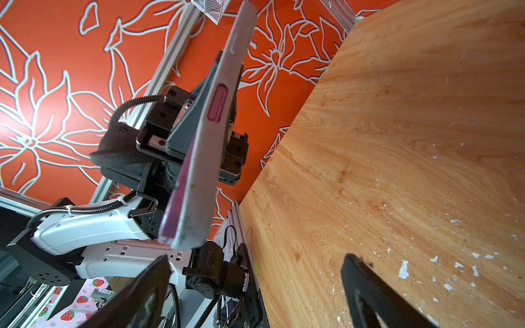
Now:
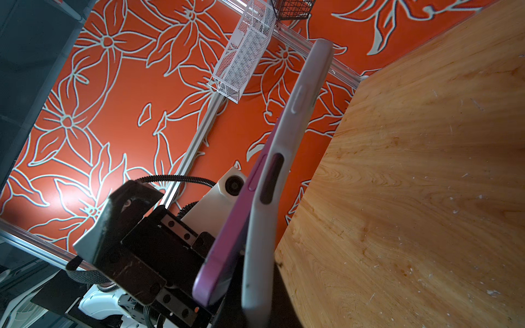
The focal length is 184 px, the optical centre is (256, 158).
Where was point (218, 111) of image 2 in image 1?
[191, 31]
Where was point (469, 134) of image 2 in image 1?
[464, 85]
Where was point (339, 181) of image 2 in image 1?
[321, 128]
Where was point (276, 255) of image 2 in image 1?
[249, 194]
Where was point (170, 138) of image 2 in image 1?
[129, 59]
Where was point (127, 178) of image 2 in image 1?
[73, 104]
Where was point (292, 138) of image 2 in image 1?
moved
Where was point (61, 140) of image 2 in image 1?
out of view
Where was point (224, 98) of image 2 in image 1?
[200, 15]
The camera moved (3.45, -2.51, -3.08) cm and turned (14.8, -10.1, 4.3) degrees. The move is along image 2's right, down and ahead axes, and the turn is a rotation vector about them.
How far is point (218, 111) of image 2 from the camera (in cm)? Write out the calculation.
In image 1: (191, 31)
Lens distortion: small, but non-square pixels can throw off triangulation
Depth ≈ 67.0 cm
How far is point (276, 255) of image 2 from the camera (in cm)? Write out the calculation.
In image 1: (249, 194)
Lens distortion: small, but non-square pixels can throw off triangulation
Depth ≈ 62.4 cm
